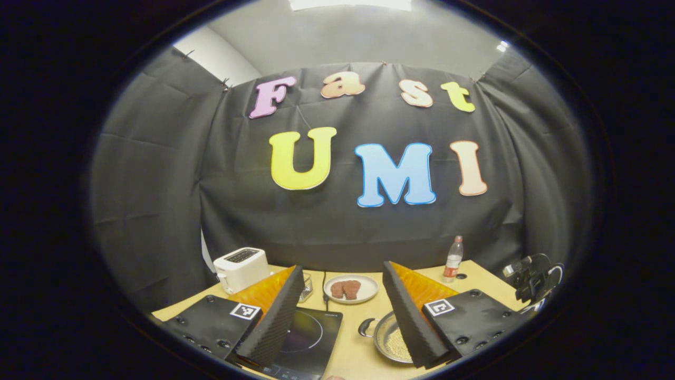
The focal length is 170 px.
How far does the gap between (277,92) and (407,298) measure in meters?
1.18

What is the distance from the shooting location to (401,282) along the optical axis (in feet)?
0.34

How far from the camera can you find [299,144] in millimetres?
803

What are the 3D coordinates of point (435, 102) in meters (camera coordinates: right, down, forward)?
(0.560, -0.577, 0.721)

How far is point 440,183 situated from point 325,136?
2.001ft

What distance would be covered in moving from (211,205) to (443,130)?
1.40m

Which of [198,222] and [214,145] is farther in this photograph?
[214,145]

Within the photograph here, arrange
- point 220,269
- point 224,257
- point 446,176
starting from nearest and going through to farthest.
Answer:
point 220,269
point 224,257
point 446,176

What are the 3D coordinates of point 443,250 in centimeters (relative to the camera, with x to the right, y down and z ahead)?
(50.9, 32.9, 65.6)

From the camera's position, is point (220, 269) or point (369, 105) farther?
point (369, 105)

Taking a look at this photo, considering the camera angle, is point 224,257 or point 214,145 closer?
point 224,257

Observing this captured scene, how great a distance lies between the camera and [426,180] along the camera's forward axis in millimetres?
703

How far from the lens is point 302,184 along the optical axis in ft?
2.56

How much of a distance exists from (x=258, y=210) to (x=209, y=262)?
592 millimetres

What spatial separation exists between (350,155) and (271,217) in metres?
0.52

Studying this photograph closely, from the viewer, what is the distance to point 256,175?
31.72 inches

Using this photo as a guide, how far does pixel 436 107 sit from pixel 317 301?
1190mm

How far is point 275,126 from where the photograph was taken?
32.30 inches

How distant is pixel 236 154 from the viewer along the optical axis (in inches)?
32.47

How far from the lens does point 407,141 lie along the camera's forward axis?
733 millimetres

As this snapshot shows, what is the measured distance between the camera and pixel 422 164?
71.2 cm

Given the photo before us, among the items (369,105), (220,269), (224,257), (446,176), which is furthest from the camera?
(369,105)

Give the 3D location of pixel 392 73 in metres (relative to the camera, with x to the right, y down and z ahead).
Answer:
(0.338, -0.836, 0.771)
